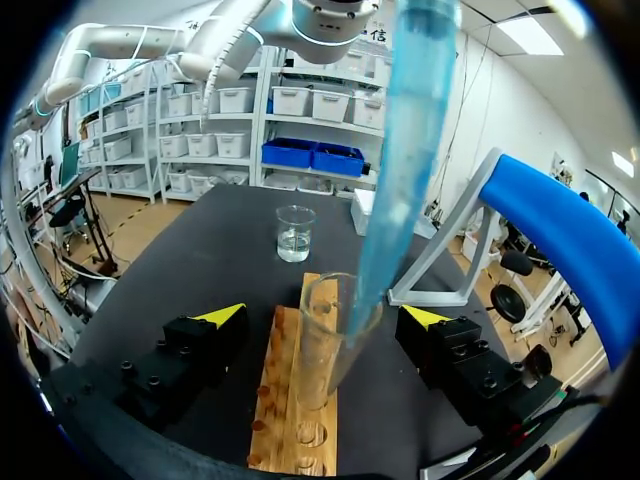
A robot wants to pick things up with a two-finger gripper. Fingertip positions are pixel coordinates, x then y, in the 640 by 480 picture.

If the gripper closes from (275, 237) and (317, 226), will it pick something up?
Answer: Yes

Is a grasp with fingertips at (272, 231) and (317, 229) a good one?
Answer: Yes

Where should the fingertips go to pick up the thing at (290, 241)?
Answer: [[269, 227], [319, 231]]

